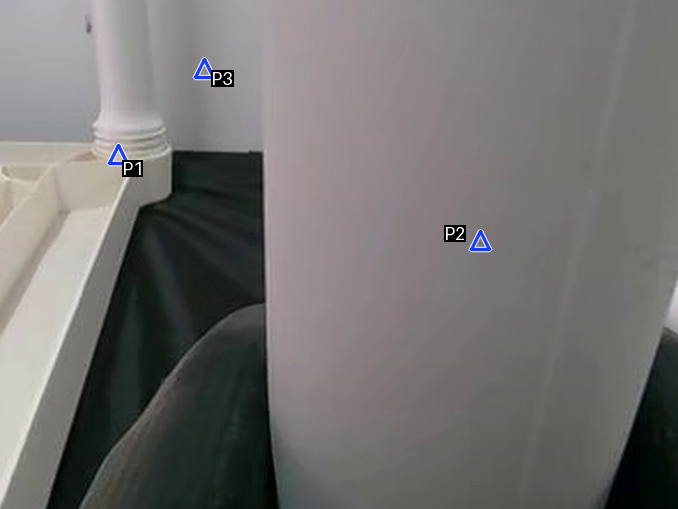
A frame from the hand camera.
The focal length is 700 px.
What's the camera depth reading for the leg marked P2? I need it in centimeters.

approx. 5.2cm

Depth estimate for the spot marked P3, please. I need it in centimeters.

approx. 56.7cm

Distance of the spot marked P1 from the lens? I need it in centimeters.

approx. 53.7cm

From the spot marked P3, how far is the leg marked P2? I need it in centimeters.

approx. 54.9cm

